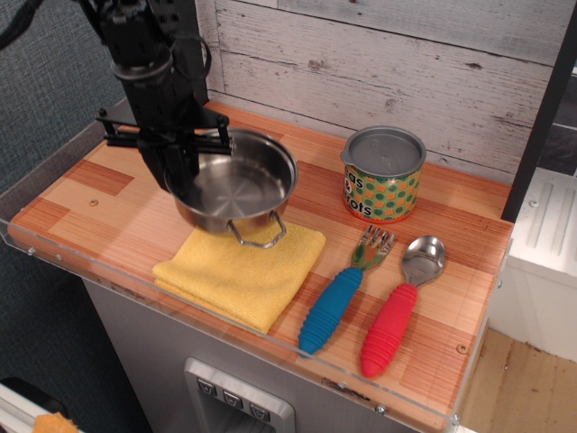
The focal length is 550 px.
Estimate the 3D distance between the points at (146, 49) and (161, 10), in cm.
2.6
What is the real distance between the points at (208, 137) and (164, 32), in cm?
8.3
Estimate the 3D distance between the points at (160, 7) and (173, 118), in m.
0.07
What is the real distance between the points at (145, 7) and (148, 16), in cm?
0.6
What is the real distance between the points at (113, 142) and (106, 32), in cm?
10.1
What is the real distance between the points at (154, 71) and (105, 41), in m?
0.04
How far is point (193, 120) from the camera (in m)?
0.39
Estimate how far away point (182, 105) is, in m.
0.40
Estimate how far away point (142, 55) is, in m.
0.35
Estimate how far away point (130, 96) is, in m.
0.38
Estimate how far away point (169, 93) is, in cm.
37.7
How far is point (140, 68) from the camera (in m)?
0.36
